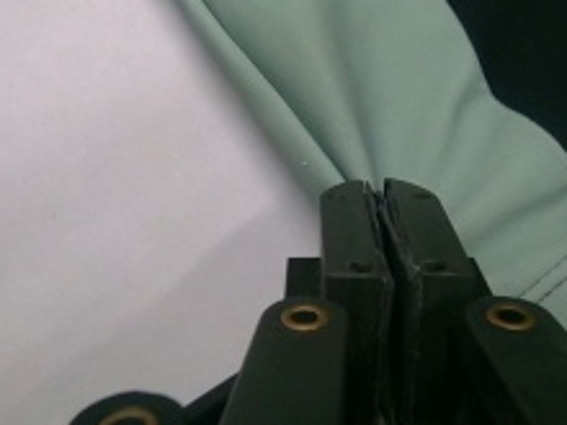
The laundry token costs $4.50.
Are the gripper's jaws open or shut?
The gripper's jaws are shut or nearly shut.
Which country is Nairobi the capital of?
Kenya
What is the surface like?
It is a plain, pale, pinkish-white surface.
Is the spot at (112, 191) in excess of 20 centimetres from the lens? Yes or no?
no
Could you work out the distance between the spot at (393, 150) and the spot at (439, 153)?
The distance is about 1.2 centimetres.
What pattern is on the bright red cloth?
The cloth is pale green, not red.
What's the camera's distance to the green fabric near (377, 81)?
I'd estimate 13.6 centimetres.
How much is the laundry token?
The laundry token costs $4.50.
